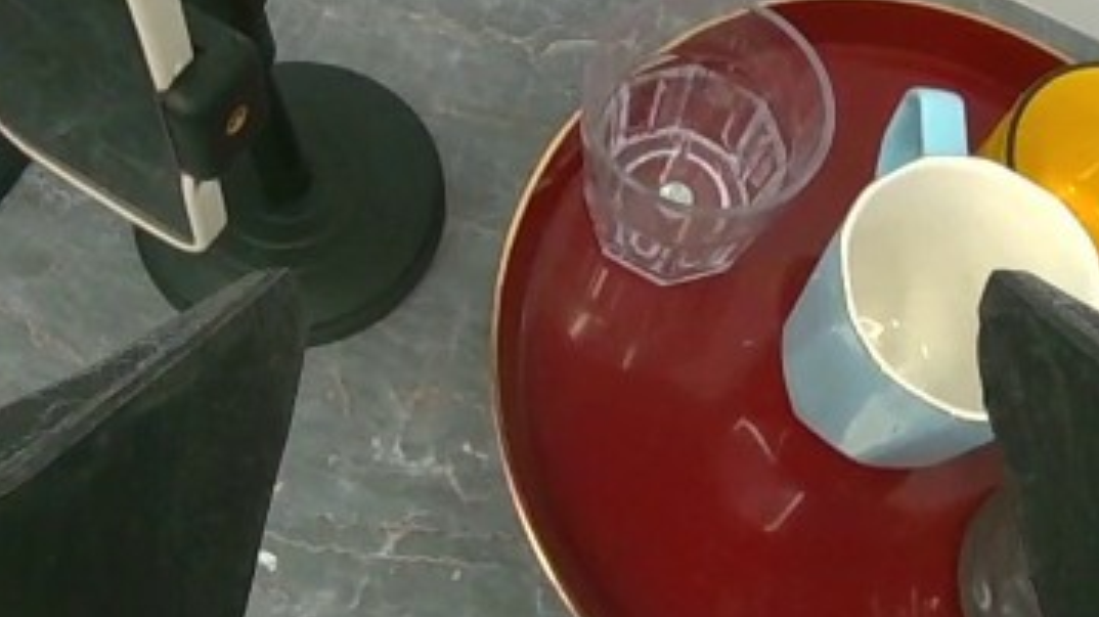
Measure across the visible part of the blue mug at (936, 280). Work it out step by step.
Real size ~ 10.9 cm
Edges: (810, 424), (1027, 178)
Apparent size = sqrt((1027 - 810)**2 + (424 - 178)**2) = 328 px
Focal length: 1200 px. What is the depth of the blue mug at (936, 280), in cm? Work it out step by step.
Depth = focal length * real size / apparent size = 1200 * 10.9 / 328 = 39.9 cm
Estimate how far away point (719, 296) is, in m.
0.46
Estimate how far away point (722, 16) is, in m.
0.43
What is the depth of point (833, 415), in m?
0.39
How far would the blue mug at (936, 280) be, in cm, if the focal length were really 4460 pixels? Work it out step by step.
Depth = focal length * real size / apparent size = 4460 * 10.9 / 328 = 148.2 cm
